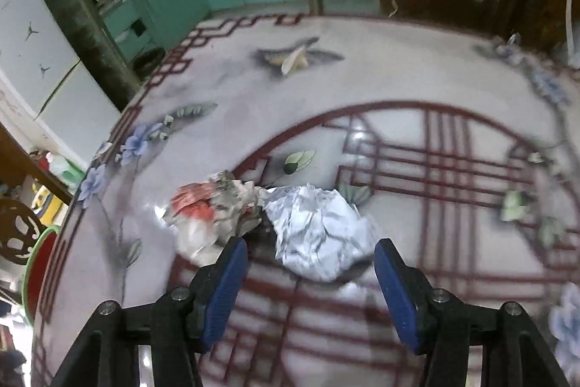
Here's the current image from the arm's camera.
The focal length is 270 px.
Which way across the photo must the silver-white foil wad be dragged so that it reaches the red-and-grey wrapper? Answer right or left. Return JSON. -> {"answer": "left"}
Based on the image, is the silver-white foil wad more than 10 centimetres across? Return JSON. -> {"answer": false}
